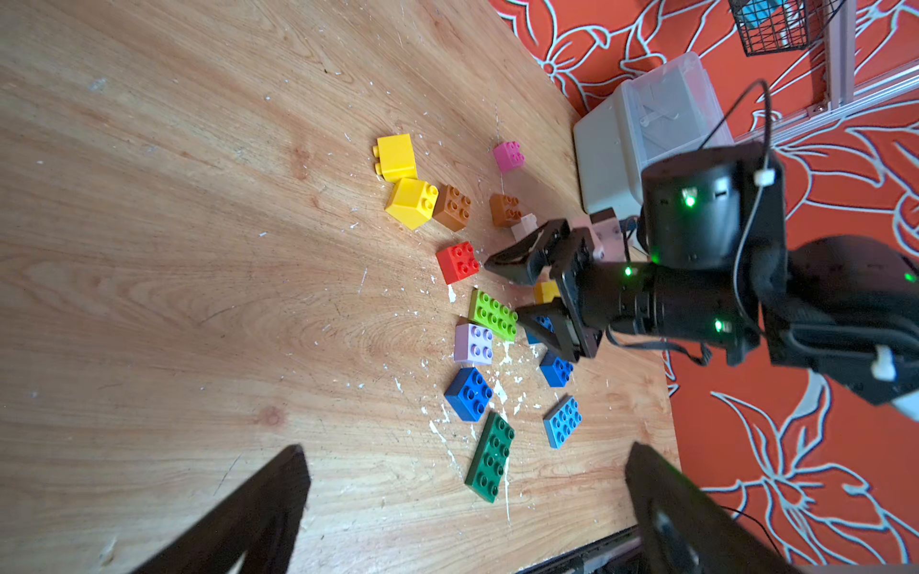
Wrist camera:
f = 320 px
How far is the lime plate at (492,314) laterally from where the fingertips are? Reply in plain English.
Lining my fingers up with the lime plate takes a sideways move of 3.1cm right.

What's the remaining forward stroke to the lime plate? Reply in plain English.
Depth-wise, along the approach, the lime plate lies in front of the fingers by 22.6cm.

